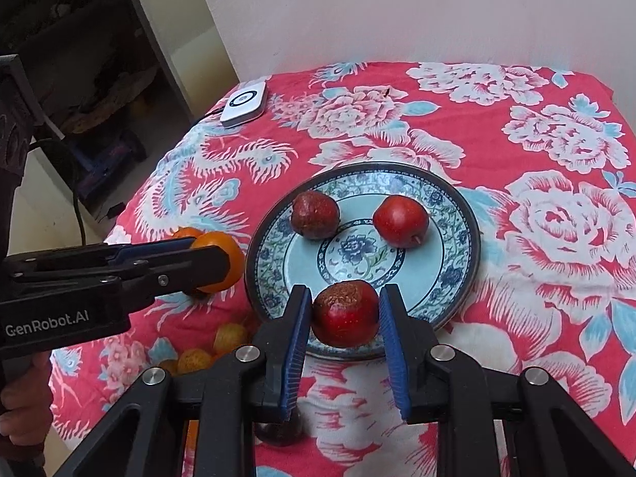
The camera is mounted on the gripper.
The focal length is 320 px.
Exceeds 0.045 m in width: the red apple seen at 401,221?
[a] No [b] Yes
a
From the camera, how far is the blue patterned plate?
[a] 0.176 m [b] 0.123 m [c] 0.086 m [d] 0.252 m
a
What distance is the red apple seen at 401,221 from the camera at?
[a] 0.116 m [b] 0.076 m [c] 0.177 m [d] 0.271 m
c
